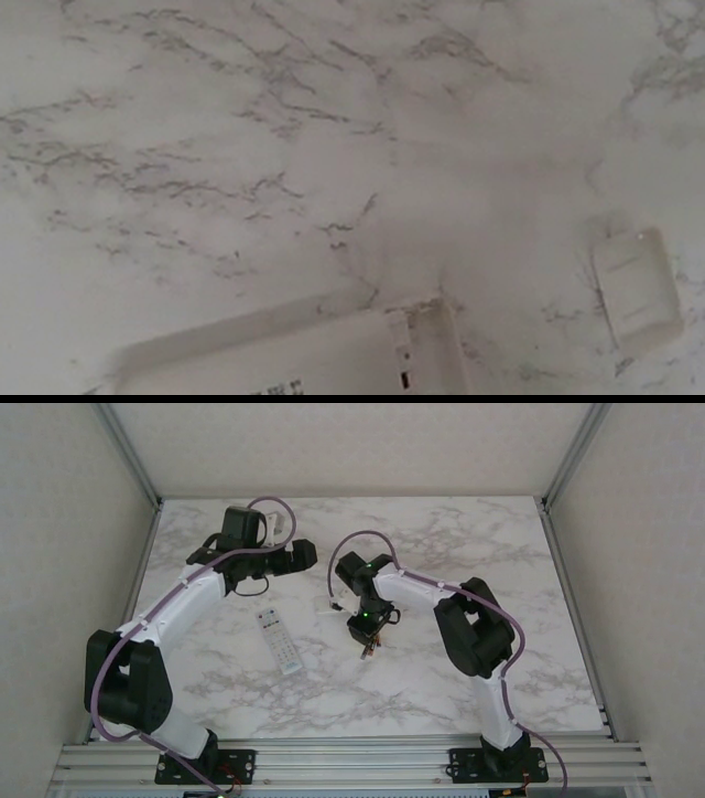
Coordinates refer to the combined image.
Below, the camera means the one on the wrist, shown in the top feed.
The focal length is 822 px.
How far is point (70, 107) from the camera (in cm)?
25.8
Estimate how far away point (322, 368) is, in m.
0.272
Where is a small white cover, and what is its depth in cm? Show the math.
Location: (634, 287)
Endpoints: (621, 232), (654, 347)
Apparent span = √((654 - 621)² + (347 - 232)²) = 120 px
Real span ≈ 5.6 cm
Depth = focal length × real span / apparent span = 822 × 5.6 / 120 = 38.4 cm
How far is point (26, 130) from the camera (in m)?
0.251
